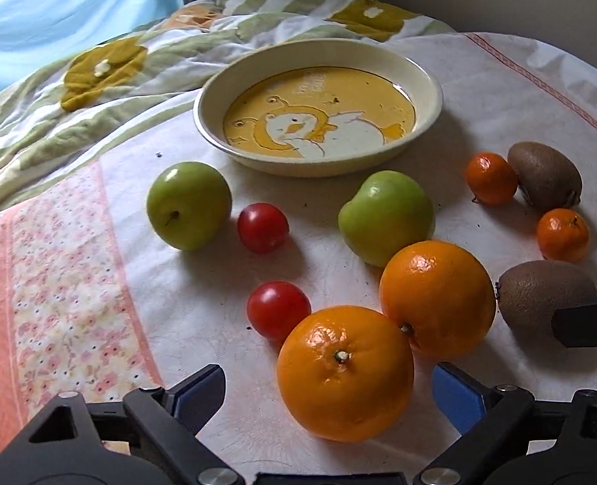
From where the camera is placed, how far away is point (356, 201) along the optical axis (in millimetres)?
201

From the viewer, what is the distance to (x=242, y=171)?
0.282 meters

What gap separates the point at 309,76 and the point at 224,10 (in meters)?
0.929

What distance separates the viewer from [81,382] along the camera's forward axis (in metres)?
0.194

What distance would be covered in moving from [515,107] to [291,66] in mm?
225

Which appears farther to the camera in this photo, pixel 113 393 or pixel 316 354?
pixel 113 393

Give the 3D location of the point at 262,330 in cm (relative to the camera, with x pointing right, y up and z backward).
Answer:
(-1.8, -4.4, -18.7)

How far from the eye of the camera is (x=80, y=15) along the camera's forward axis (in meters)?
1.041

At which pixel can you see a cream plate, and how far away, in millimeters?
(319, 107), 313 millimeters

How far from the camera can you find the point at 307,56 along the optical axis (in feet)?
1.143

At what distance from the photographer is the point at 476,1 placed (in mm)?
811

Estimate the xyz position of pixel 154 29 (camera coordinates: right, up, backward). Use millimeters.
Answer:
(-460, 677, -989)

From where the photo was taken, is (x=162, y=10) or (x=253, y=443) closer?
(x=253, y=443)

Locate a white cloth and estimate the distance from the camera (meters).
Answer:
(512,100), 0.319 meters

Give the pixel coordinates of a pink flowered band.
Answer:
(47, 276)

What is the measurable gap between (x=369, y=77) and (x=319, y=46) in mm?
62

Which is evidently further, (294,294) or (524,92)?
(524,92)

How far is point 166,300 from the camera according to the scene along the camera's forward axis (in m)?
0.222

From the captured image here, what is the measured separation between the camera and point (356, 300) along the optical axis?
208 millimetres

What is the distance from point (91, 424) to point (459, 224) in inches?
9.05
